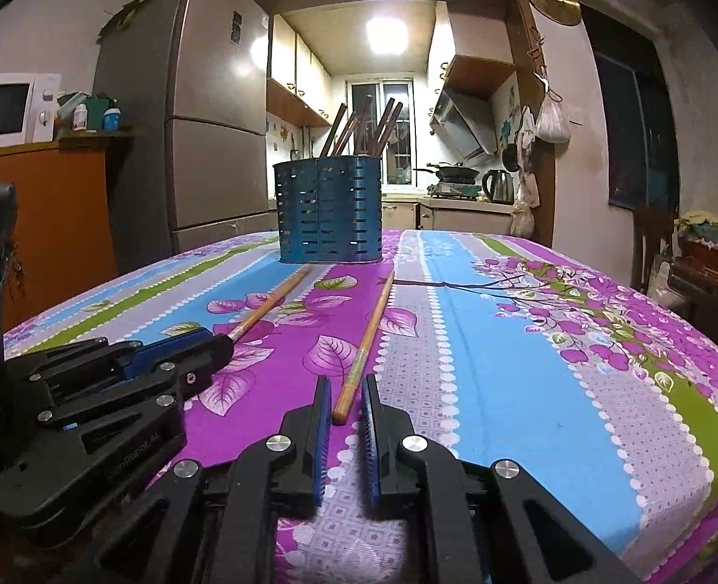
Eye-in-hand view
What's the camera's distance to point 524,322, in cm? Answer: 20.5cm
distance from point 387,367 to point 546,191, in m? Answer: 1.458m
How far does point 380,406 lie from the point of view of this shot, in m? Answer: 0.100m
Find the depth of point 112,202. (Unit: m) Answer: 0.813m
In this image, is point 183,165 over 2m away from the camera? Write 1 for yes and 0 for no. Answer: 0
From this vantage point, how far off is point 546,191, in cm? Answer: 119.5cm
